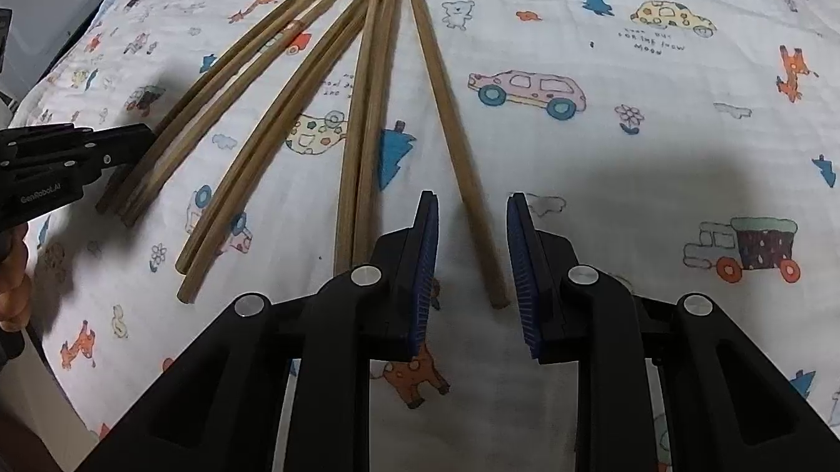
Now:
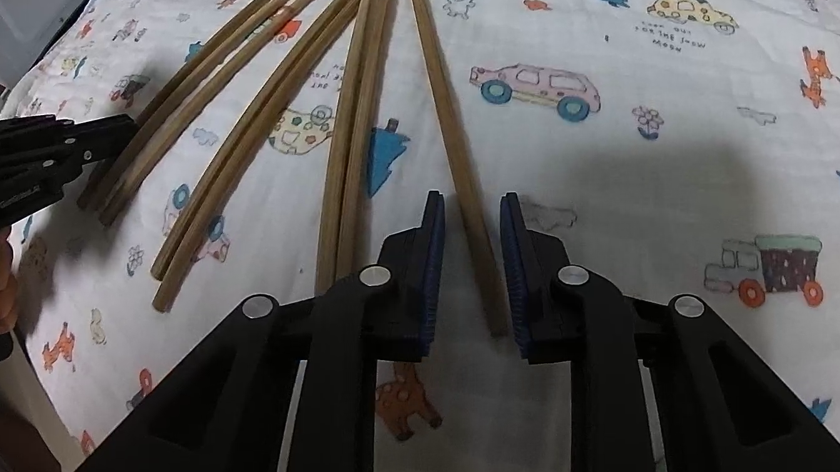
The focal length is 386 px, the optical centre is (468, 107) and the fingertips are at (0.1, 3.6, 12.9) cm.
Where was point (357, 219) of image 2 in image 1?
[370, 212]
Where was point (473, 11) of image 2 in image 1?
[470, 23]
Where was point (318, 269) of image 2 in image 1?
[336, 257]
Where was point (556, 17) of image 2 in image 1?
[546, 26]
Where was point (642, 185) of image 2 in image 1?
[625, 175]
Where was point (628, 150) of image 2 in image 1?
[611, 145]
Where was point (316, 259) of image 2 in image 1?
[333, 248]
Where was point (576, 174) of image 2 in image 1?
[565, 167]
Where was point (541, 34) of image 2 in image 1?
[533, 43]
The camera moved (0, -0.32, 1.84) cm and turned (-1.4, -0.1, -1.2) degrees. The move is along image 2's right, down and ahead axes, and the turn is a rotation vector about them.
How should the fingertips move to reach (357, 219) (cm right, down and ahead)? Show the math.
In image 1: (370, 212)
Lens distortion: too large to triangulate
Depth by eye ~ 12.8 cm
Right of the camera ~ -3.9 cm
Down from the camera ~ 4.0 cm
Offset = (right, down, depth) - fingertips = (-3.9, 4.0, 12.8) - (0.1, 3.6, 12.9) = (-4.0, 0.4, -0.1) cm
Between the fingers? maybe
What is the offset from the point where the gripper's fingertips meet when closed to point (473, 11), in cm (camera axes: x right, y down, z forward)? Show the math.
In image 1: (470, 23)
Lens distortion: small
With the camera's turn undone = (470, 23) rotated by (1.4, 0.1, 1.2) degrees = (473, 13)
Shift in y = 13 - 11 = 2 px, too small to triangulate
Depth by eye ~ 19.7 cm
Right of the camera = (x - centre x) * depth / focal length = (473 - 468) * 19.7 / 386 = 0.3 cm
Down from the camera = (y - centre y) * depth / focal length = (11 - 107) * 19.7 / 386 = -4.9 cm
Offset = (right, down, depth) - fingertips = (0.3, -4.9, 19.7) - (0.1, 3.6, 12.9) = (0.2, -8.5, 6.8) cm
Between the fingers? no
